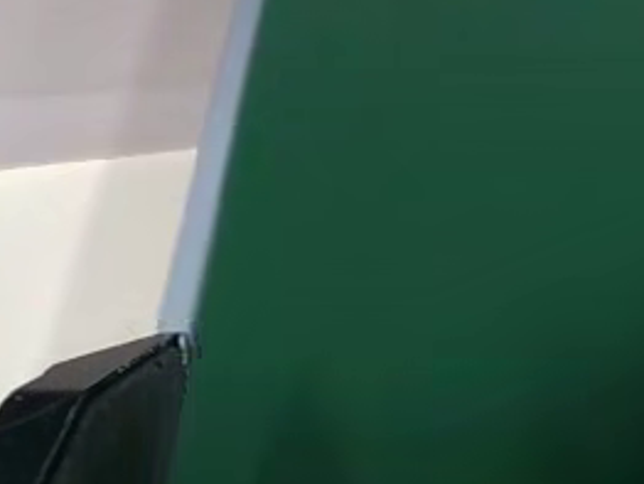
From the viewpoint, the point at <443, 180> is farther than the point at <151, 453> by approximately 5 centimeters.
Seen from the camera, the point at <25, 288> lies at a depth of 26 centimeters.
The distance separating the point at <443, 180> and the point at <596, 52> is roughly 4 centimeters.
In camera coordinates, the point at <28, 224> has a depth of 28 centimeters.
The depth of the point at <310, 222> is 15 centimeters.
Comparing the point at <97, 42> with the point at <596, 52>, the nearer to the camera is the point at <596, 52>.
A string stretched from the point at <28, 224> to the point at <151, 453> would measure 20 centimeters.
